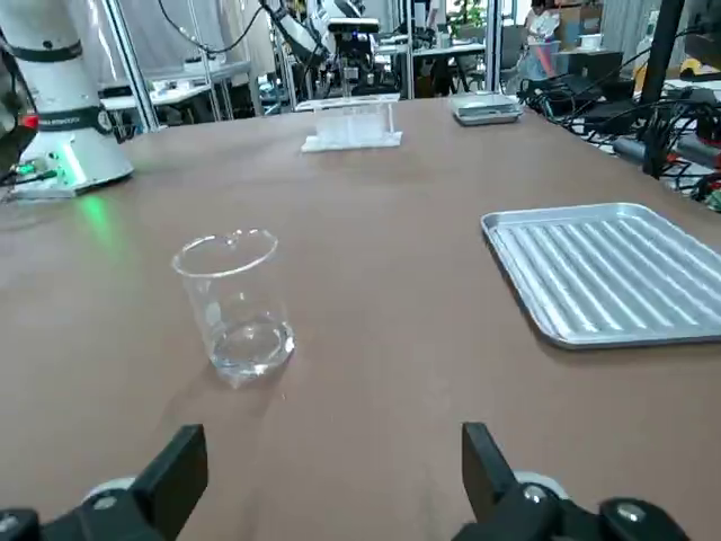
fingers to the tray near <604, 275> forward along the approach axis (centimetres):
27
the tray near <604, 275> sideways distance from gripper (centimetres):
right by 24
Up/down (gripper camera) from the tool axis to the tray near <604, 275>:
up
